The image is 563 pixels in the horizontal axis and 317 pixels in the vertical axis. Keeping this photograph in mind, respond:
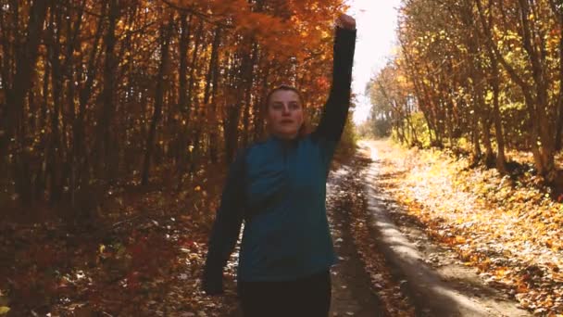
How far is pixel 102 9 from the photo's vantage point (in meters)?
10.2

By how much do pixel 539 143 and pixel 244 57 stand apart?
13723 millimetres

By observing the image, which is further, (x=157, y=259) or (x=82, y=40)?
(x=82, y=40)

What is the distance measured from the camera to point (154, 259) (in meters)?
8.59

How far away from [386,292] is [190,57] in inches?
635

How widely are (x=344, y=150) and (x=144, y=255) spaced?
33.3 metres

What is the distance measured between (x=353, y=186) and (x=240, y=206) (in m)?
20.5

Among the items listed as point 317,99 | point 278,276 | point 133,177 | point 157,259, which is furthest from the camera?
point 317,99

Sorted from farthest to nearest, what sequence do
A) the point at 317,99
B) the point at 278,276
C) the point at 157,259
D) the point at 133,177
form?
the point at 317,99 > the point at 133,177 > the point at 157,259 > the point at 278,276

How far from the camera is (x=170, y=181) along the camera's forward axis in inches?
679

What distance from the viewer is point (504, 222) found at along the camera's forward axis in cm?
1323

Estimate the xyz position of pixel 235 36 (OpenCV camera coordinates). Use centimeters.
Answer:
(-117, -310, 1254)

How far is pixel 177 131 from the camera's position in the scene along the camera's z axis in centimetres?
1984

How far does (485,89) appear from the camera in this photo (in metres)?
22.8

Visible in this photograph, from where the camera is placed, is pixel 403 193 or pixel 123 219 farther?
pixel 403 193

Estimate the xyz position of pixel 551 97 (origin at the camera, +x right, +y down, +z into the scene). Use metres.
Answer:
(10.87, -2.44, 19.84)

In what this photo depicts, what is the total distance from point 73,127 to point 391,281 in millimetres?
8486

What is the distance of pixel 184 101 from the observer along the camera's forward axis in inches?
697

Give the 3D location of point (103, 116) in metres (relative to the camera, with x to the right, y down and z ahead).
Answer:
(-3.66, -0.86, 10.11)

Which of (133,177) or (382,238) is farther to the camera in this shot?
(133,177)

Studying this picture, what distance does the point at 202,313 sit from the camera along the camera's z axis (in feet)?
22.0

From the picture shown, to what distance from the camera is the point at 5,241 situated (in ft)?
28.6

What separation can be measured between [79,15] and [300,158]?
34.8 feet
